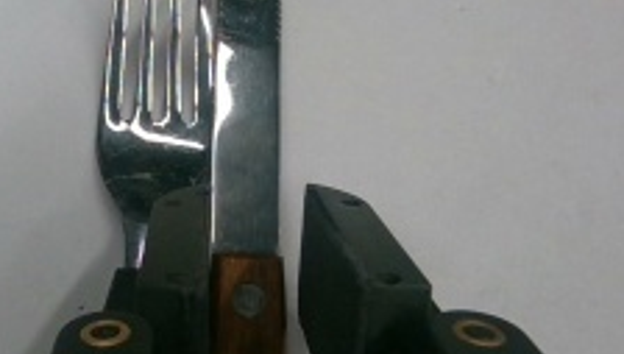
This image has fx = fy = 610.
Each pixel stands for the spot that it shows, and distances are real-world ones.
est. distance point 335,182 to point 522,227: 3.9 cm.
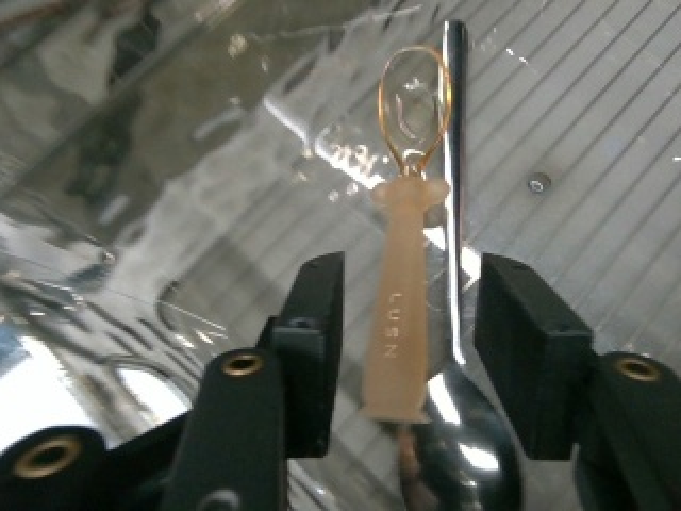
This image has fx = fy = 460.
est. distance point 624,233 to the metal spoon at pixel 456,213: 5.9 cm.
